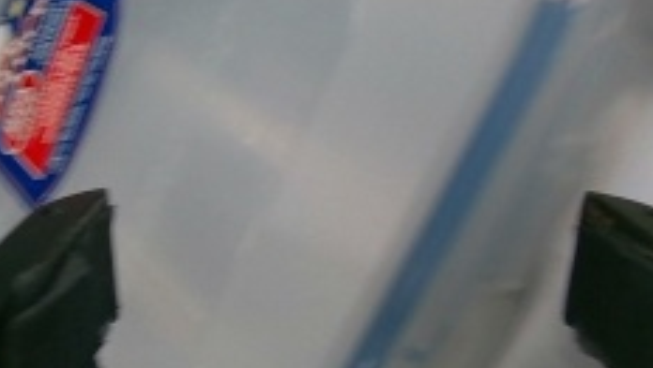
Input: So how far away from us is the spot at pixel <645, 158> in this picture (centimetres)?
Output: Roughly 13.2 centimetres
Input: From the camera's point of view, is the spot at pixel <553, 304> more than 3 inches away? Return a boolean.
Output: True
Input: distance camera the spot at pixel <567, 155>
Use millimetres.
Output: Roughly 129 millimetres
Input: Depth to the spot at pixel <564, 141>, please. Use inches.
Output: Roughly 5.1 inches
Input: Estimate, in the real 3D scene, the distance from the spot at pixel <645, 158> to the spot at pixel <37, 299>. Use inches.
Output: Roughly 4.7 inches
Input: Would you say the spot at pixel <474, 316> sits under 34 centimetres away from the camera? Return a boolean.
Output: True
